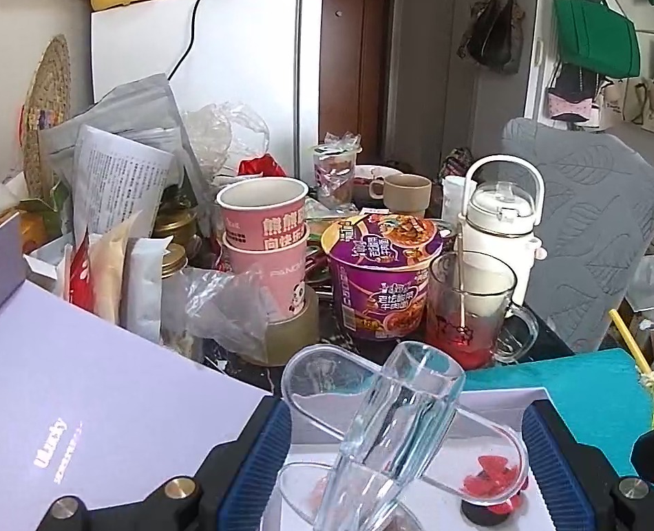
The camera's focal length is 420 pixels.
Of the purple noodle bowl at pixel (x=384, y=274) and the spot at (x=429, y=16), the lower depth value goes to the purple noodle bowl at pixel (x=384, y=274).
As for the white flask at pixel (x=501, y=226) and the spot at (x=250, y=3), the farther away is the spot at (x=250, y=3).
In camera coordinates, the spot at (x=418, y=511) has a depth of twenty-seven centimetres.
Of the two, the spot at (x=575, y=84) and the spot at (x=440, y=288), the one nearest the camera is the spot at (x=440, y=288).
